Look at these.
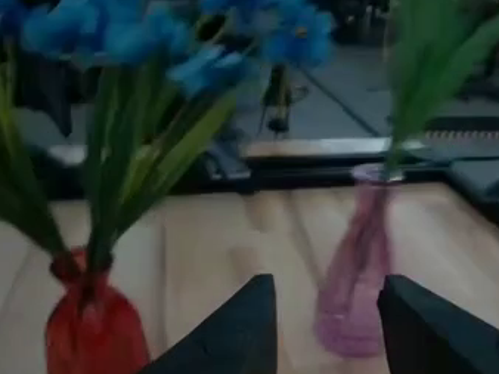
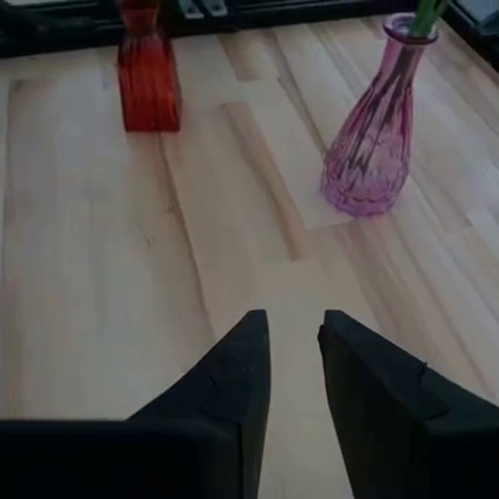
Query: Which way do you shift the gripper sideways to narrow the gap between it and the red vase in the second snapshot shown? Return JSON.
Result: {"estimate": "left"}
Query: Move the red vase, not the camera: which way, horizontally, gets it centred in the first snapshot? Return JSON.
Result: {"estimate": "right"}
